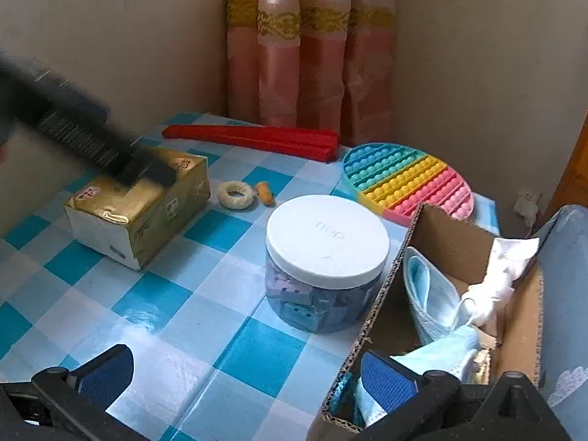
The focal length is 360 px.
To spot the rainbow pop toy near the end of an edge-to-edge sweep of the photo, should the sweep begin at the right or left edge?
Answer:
left
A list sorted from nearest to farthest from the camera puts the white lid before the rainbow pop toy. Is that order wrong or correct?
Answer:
correct
